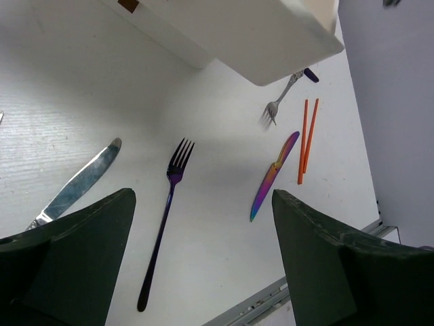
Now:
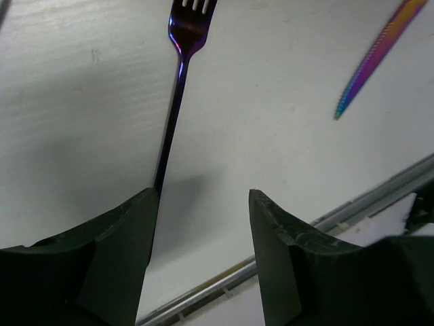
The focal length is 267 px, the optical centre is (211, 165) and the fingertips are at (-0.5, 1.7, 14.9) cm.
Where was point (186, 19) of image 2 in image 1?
[174, 168]
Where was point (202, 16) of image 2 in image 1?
[180, 168]
